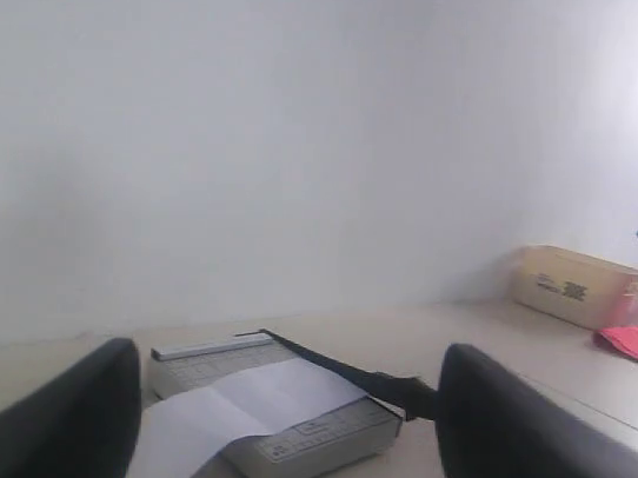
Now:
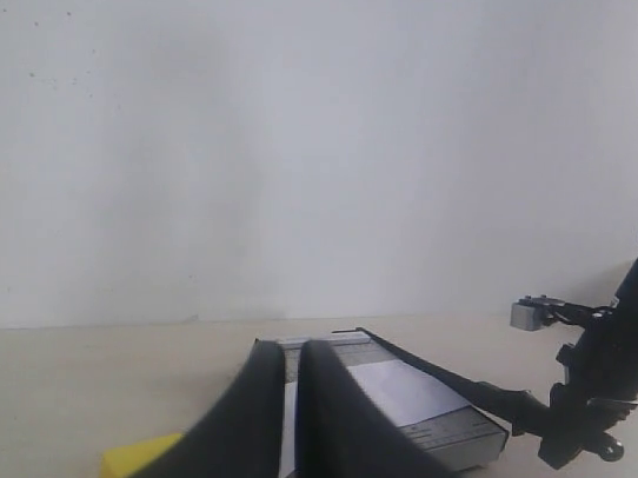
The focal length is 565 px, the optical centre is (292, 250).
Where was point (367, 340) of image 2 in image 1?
[269, 341]
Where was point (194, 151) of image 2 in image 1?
[76, 157]
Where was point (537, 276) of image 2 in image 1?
[432, 267]
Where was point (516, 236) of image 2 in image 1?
[409, 230]
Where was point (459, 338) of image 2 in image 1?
[361, 332]
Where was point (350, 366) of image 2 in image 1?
[248, 369]
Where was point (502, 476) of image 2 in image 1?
[397, 461]
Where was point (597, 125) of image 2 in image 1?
[476, 123]
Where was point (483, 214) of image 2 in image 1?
[377, 211]
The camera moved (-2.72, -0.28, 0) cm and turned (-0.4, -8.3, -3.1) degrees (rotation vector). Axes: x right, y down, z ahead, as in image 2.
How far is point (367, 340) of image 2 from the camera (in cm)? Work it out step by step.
Match in image 1: (269, 341)
Lens distortion: small
Without the rotation = (269, 341) rotated by (0.4, 8.3, 3.1) degrees = (346, 338)
Parallax in x = 346 - 367 = -21 px
Pixels from centre = 346 - 292 = 54 px
Depth = (focal length * move right - pixels from centre * move ahead) / parallax = (565 * (-2.72) - 54 * 0) / (-21) = (-1536.8 - 0) / (-21) = -1536.8 / (-21) = 73.2 cm
